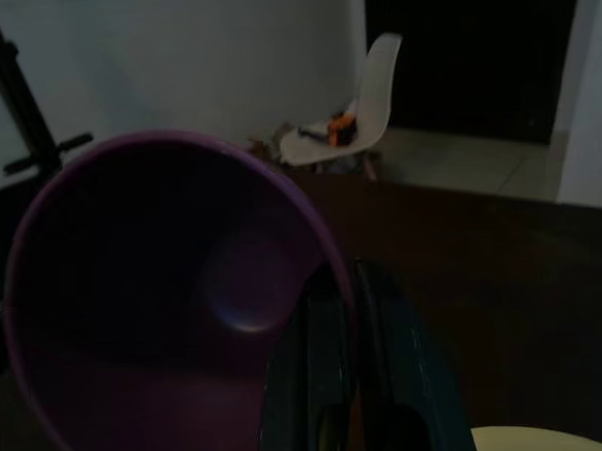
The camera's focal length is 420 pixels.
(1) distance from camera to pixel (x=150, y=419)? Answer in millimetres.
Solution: Estimated at 110 millimetres.
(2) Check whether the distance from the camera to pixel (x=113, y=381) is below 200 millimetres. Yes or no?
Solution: yes
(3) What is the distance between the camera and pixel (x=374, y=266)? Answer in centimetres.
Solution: Looks like 9.2 centimetres.
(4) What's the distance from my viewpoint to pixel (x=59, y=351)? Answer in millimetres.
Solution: Estimated at 100 millimetres.
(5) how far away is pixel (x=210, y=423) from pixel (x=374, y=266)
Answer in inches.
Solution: Approximately 2.7 inches.
